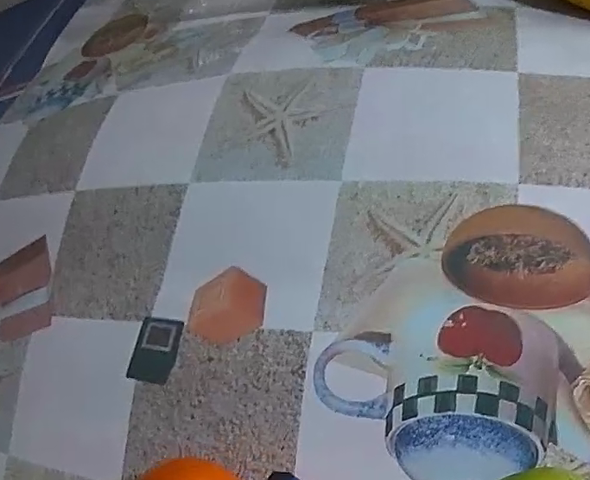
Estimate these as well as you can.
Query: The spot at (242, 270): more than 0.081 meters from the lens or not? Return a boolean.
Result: True
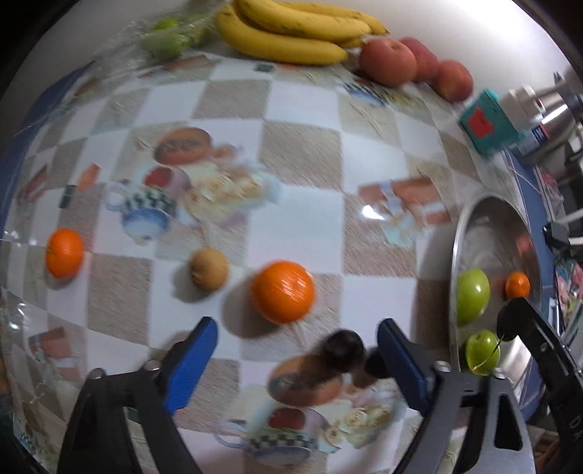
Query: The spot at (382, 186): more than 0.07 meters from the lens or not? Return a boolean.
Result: True
